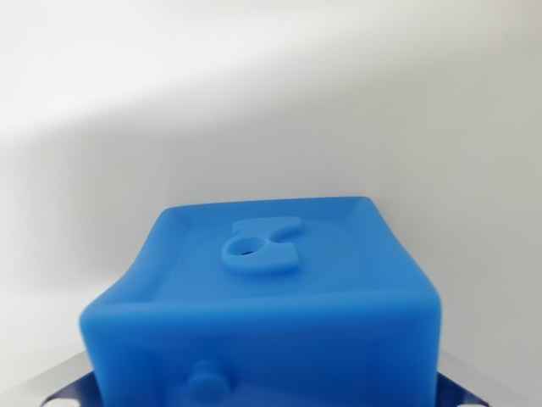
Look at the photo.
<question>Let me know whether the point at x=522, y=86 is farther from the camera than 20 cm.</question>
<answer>No</answer>
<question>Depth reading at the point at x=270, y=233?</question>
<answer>9.3 cm.</answer>
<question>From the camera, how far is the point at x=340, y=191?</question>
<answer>The camera is 10.8 cm from the point at x=340, y=191.</answer>
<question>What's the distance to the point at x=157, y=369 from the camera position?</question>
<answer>7.1 cm.</answer>
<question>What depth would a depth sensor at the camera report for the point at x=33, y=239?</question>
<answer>It's roughly 11.2 cm from the lens.</answer>
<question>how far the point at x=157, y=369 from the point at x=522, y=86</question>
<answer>It's about 9.9 cm.</answer>
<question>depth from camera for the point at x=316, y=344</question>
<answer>The camera is 7.0 cm from the point at x=316, y=344.</answer>
